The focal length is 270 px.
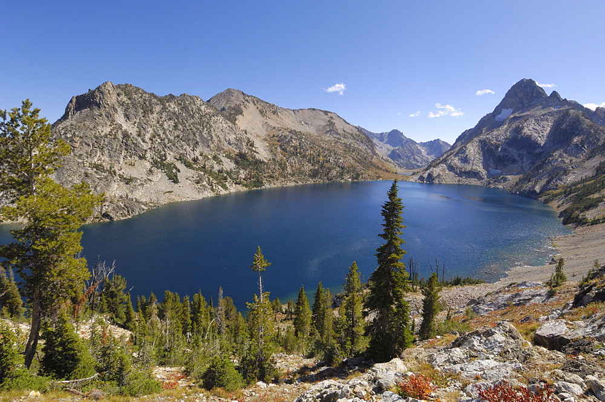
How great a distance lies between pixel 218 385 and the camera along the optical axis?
17109mm

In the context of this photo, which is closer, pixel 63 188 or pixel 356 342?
pixel 63 188

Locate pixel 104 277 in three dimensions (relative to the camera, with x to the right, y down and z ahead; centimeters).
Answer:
(-2699, 1038, 3625)

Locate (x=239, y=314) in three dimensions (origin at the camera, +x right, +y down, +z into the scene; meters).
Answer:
(-12.61, 22.68, 53.06)

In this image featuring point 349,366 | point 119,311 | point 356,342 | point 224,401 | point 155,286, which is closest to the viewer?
point 224,401

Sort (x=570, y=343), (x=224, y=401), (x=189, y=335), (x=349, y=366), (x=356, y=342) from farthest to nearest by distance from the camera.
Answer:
(x=189, y=335), (x=356, y=342), (x=349, y=366), (x=224, y=401), (x=570, y=343)

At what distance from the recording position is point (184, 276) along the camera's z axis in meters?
77.1

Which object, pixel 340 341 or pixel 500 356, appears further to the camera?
pixel 340 341

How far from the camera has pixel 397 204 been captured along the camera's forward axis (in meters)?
25.0

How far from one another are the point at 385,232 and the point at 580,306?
1494 cm

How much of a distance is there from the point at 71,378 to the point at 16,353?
3.48m

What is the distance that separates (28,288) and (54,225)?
3.91m

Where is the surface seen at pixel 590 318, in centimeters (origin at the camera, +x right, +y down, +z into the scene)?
(1526, 626, 1412)

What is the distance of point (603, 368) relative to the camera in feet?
29.0

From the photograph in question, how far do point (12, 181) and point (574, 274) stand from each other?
9934cm

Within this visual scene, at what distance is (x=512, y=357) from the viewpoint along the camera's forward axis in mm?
12602

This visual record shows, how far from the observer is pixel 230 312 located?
5825 centimetres

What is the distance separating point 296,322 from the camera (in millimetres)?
53750

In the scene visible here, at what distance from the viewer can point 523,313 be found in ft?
110

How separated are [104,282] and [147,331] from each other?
25502 millimetres

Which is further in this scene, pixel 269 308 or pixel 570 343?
pixel 269 308

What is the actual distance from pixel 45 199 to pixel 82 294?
894 inches

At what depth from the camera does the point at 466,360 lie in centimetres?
1305
